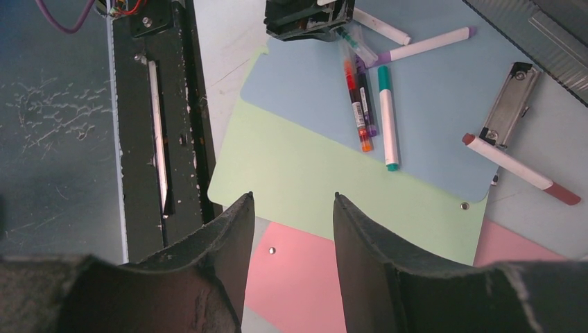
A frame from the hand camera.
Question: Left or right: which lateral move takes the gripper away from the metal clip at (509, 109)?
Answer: Left.

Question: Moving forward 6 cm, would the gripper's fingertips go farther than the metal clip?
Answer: No.

